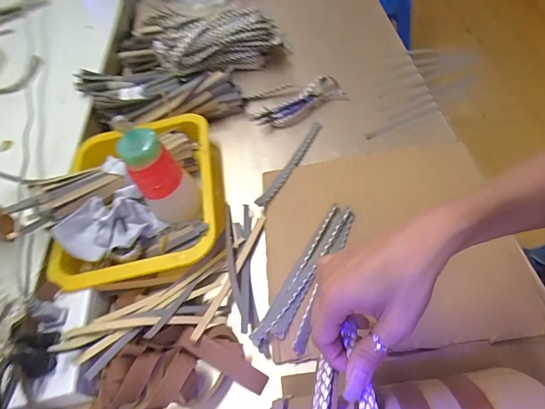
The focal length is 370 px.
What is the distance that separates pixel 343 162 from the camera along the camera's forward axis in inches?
20.27

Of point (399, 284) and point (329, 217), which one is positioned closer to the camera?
point (399, 284)

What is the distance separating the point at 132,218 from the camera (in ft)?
1.56

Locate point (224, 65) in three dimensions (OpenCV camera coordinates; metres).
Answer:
(-0.084, -0.249, 0.677)

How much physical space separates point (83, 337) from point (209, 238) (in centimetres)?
15.8

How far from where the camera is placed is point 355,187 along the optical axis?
484 millimetres

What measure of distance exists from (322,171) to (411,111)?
18.0 centimetres

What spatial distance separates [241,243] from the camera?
47.2 cm

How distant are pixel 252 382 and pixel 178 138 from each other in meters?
0.33

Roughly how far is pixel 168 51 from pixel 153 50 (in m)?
0.10

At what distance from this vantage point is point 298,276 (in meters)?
0.43

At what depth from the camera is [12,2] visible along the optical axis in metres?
0.85

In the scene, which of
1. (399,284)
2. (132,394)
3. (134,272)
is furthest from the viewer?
(134,272)

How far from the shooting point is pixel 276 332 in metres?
0.39

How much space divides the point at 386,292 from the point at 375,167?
287mm

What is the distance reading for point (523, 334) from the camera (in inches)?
13.84

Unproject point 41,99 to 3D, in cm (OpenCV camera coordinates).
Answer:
(-38.5, -17.6, 66.0)

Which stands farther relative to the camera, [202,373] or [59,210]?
[59,210]

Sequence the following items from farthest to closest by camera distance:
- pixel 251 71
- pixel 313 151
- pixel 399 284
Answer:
pixel 251 71
pixel 313 151
pixel 399 284

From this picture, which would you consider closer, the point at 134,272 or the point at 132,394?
the point at 132,394

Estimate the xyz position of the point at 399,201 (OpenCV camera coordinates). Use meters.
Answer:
(0.164, -0.004, 0.469)

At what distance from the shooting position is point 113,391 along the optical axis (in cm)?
36.8

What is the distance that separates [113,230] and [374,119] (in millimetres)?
392
